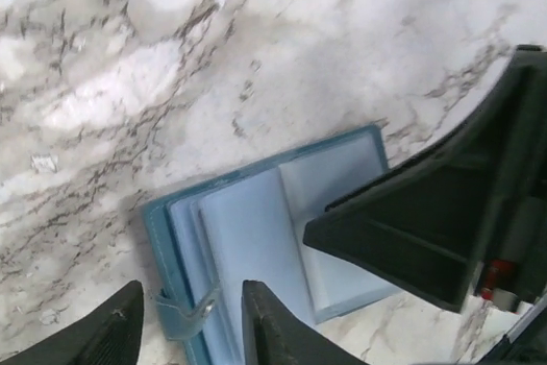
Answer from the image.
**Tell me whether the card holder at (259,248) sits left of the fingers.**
no

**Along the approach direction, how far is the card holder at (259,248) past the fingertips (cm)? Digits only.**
6.1

